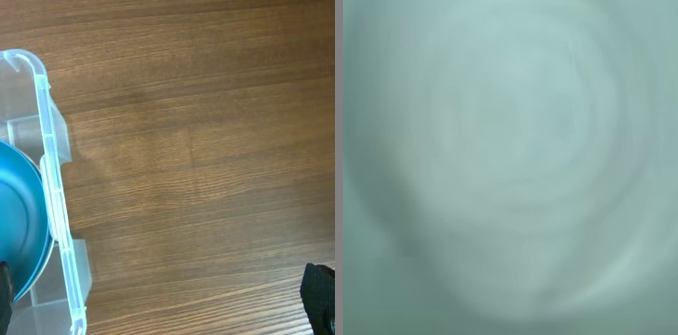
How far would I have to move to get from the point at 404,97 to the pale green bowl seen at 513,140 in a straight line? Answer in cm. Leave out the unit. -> 2.8
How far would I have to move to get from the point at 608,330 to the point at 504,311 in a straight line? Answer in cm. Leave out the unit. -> 2.7
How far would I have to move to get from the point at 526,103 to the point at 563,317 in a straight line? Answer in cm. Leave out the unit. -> 5.3
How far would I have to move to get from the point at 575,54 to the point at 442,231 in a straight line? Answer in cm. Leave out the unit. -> 5.4
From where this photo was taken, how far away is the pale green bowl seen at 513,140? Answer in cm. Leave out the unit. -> 15.2
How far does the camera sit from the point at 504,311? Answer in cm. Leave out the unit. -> 15.2
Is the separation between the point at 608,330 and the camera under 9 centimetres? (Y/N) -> N
